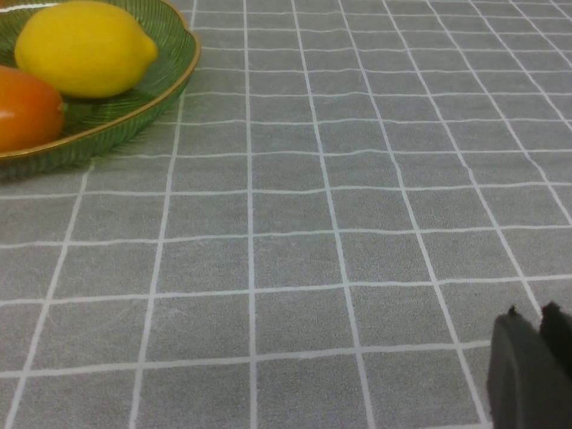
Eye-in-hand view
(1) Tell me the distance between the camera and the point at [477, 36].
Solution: 0.532 metres
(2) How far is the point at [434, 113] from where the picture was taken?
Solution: 0.415 metres
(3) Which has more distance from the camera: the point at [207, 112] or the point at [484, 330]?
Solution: the point at [207, 112]
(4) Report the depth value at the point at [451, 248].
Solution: 0.300 metres
